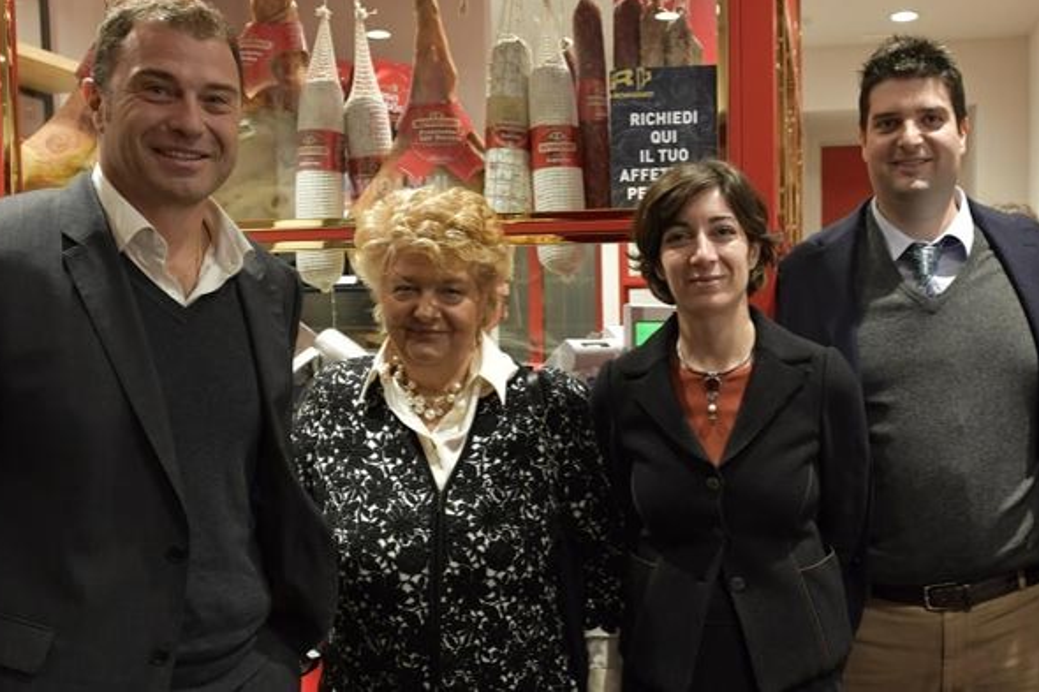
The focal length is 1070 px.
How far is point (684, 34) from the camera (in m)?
2.049
